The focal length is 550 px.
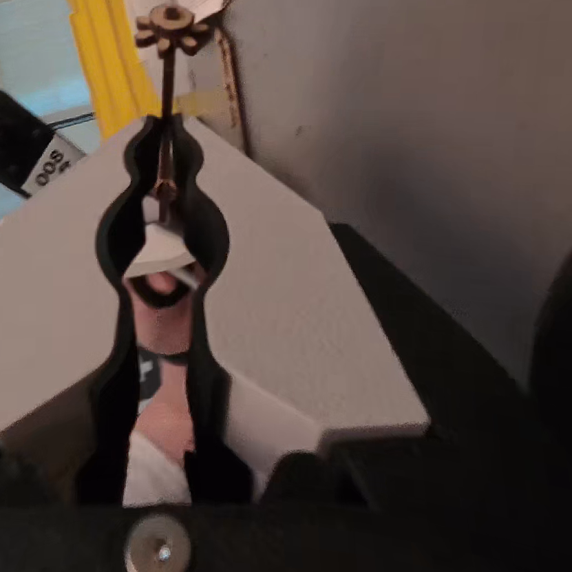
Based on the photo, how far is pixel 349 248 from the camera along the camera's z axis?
0.095m

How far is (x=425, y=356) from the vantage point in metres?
0.081

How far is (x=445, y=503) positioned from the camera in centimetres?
6.8

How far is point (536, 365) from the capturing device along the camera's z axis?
3.53 inches

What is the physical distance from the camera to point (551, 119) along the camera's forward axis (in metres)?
0.093

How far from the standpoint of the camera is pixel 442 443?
73 millimetres
